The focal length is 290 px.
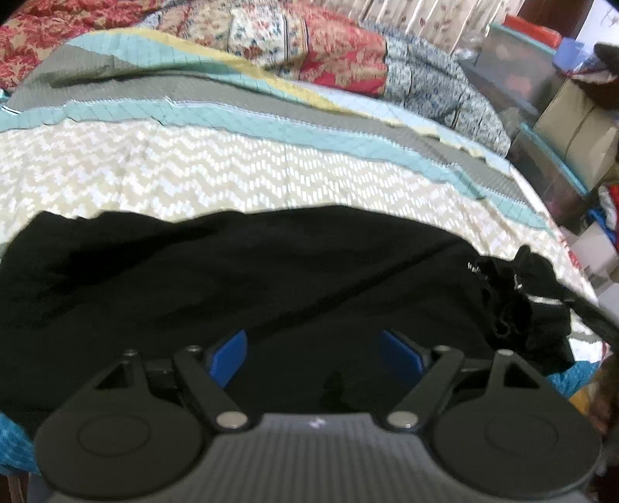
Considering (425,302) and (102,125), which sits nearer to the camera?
(425,302)

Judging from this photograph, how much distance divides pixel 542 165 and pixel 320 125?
30.68 inches

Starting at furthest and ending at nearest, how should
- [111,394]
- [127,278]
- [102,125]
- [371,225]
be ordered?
[102,125]
[371,225]
[127,278]
[111,394]

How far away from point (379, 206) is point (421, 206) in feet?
0.230

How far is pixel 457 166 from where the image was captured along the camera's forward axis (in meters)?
0.524

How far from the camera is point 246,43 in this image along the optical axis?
49.6 centimetres

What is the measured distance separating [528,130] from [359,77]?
653mm

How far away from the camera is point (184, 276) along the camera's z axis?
207mm

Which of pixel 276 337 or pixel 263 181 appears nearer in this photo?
pixel 276 337

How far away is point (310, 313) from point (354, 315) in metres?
0.039

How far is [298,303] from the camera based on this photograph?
8.83 inches

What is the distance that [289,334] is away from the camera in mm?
210

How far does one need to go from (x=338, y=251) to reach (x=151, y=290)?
16.4 centimetres

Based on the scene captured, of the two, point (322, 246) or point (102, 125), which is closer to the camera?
point (322, 246)

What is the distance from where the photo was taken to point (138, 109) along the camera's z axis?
1.242 feet

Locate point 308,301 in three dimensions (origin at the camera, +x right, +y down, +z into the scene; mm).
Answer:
(-1, 40, 228)

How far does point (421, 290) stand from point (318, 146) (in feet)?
0.927

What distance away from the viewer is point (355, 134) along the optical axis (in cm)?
49.4

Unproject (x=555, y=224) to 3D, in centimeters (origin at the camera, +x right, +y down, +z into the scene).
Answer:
(72.3, -9.2, 62.2)

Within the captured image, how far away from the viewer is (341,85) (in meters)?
0.607

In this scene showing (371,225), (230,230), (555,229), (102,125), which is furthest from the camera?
(555,229)

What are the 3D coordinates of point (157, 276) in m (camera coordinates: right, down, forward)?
(-0.116, 0.018, 0.199)

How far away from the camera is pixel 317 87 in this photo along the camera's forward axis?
0.578 m
